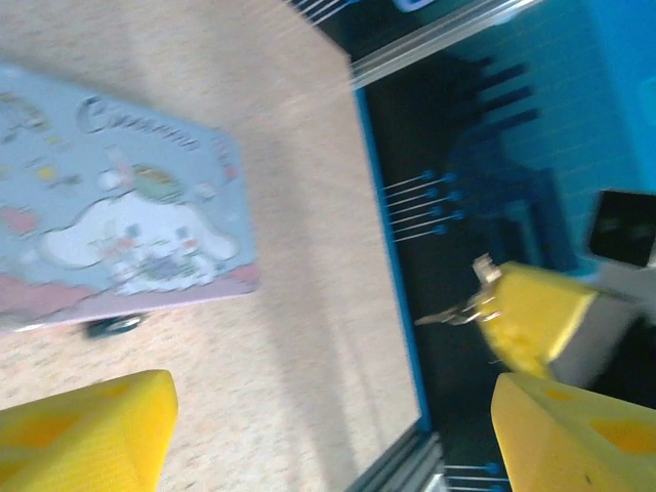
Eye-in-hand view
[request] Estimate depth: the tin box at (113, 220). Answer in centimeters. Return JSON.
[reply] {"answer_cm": 22.0}
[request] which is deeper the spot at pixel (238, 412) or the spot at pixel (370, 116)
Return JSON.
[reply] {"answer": "spot at pixel (370, 116)"}
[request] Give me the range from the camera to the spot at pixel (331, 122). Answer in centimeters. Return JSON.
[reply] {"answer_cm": 67.2}
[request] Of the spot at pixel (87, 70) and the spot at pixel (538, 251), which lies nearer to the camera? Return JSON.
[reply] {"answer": "spot at pixel (87, 70)"}
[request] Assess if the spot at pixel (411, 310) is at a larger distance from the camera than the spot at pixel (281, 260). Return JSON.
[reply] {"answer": true}
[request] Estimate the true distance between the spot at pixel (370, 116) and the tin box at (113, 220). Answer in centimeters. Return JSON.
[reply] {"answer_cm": 71.7}
